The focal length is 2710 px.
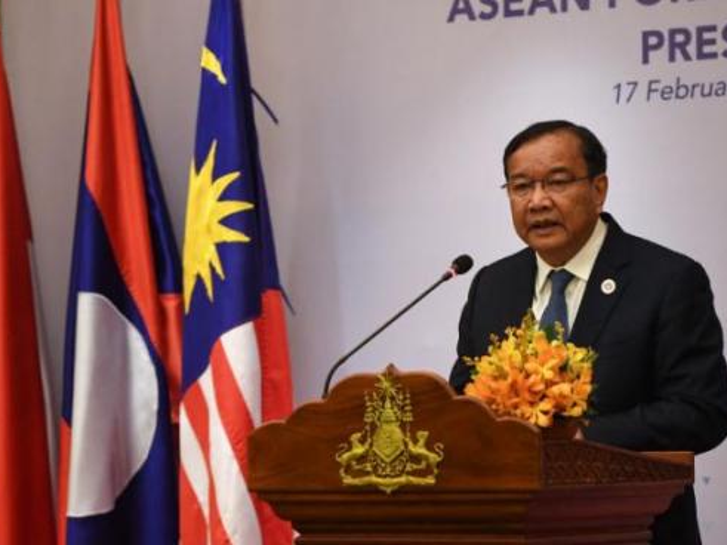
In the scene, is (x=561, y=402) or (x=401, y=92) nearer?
(x=561, y=402)

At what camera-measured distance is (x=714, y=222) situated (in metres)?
8.27

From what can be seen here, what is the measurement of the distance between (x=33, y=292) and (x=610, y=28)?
7.11 ft

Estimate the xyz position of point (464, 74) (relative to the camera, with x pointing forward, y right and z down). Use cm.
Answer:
(886, 33, -65)

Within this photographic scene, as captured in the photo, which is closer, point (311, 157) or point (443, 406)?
point (443, 406)

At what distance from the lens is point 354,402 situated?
14.0 feet

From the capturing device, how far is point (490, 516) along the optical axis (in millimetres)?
4062

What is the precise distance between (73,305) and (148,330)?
337 millimetres

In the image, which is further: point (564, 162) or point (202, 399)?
point (202, 399)

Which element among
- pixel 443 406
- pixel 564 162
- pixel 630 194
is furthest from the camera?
pixel 630 194

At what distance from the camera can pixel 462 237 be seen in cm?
881

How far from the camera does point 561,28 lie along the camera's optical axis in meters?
8.61

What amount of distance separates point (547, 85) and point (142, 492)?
1.84 metres

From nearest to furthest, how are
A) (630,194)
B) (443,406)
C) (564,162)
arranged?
(443,406) → (564,162) → (630,194)

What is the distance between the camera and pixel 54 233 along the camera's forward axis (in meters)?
9.75

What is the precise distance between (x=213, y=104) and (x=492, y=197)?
95 centimetres

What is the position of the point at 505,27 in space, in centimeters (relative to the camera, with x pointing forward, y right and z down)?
(877, 46, -79)

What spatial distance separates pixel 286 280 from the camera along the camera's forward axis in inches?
363

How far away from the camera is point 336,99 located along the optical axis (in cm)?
917

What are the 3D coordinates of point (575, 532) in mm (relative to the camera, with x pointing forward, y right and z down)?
(4337, 339, 416)

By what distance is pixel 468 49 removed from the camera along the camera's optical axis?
885cm

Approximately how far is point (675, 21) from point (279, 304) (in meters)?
1.53

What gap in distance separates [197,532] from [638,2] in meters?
2.15
